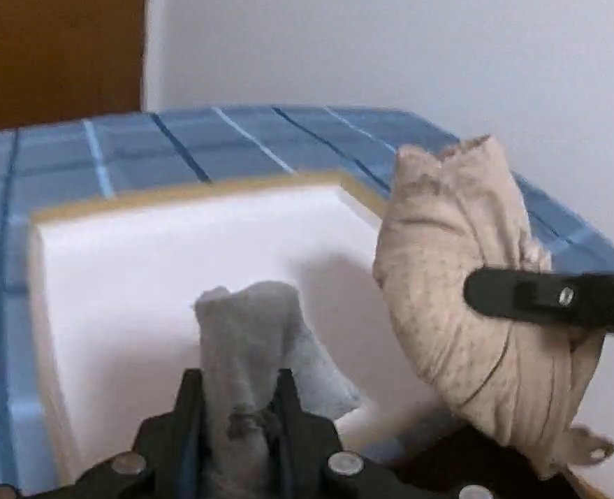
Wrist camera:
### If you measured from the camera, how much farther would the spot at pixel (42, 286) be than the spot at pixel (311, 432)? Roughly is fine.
17 centimeters

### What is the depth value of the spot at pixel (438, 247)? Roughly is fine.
17 centimeters

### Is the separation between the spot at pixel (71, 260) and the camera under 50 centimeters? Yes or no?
yes

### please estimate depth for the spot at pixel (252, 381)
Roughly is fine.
11 centimeters

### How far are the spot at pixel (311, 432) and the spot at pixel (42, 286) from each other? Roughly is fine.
25 centimeters

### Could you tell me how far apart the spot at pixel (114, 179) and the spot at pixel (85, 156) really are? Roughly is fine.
8 centimeters

